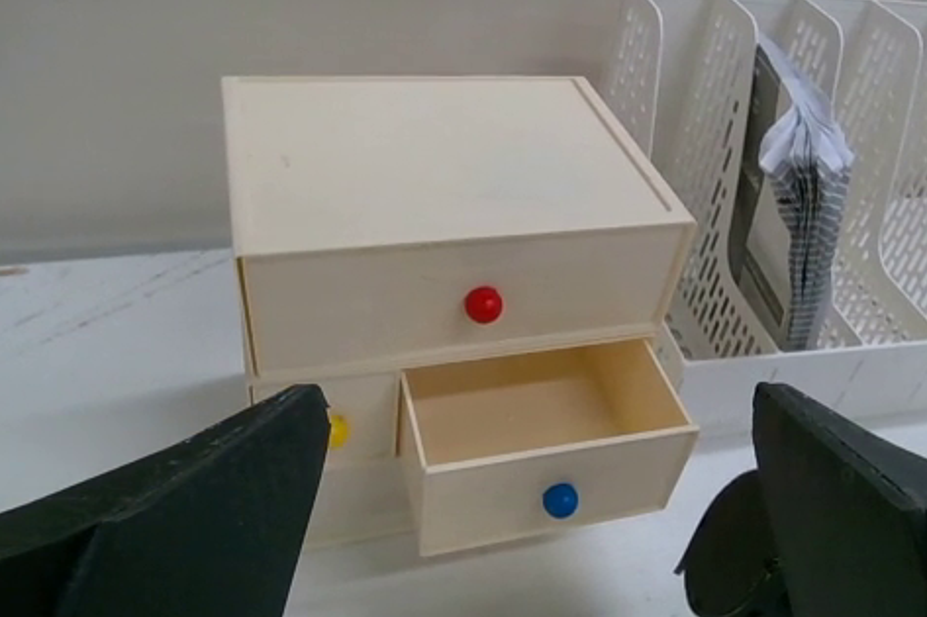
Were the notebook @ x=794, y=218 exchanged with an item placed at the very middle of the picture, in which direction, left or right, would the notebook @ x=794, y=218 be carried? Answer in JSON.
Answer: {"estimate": "left"}
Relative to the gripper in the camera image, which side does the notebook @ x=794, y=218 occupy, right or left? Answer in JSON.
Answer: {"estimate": "right"}
